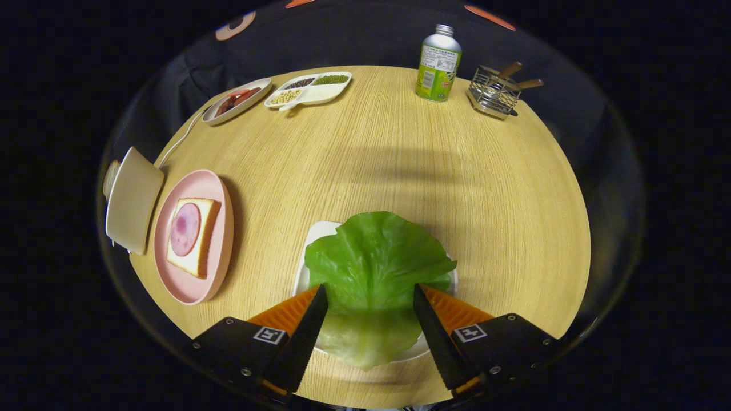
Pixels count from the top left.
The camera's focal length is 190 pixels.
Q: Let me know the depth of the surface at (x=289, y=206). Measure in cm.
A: Roughly 19.2 centimetres
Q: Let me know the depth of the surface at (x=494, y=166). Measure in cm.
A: Roughly 20.4 centimetres
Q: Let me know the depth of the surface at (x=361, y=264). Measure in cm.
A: Roughly 13.7 centimetres
